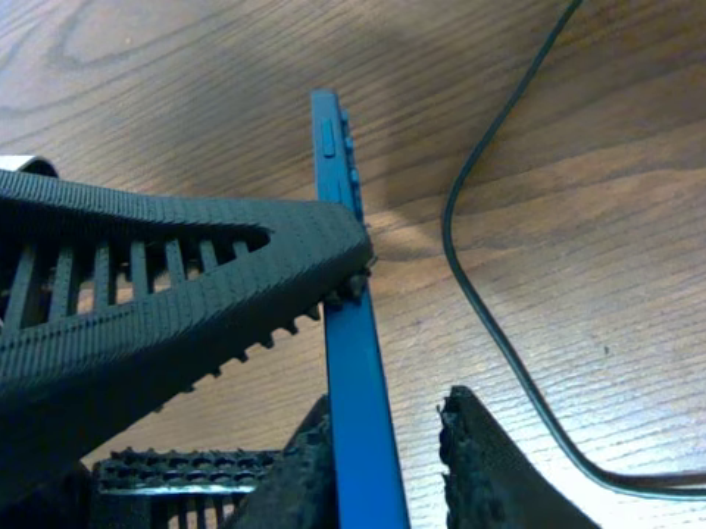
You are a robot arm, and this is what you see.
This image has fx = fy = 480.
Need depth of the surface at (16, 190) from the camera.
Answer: 0.072 meters
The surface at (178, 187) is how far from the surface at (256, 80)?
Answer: 0.082 meters
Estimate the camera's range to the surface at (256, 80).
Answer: 0.285 meters
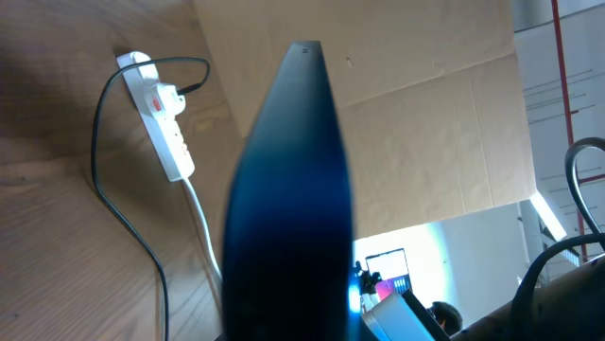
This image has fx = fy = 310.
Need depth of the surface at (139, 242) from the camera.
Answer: 0.400 meters
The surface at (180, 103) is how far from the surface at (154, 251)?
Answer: 0.224 meters
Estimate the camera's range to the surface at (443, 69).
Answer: 0.805 meters
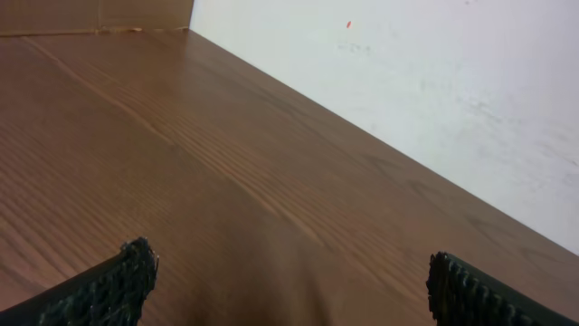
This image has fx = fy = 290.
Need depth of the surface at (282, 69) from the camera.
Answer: 0.633 meters
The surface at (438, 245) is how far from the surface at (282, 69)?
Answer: 0.449 meters
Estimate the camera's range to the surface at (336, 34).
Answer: 0.560 meters
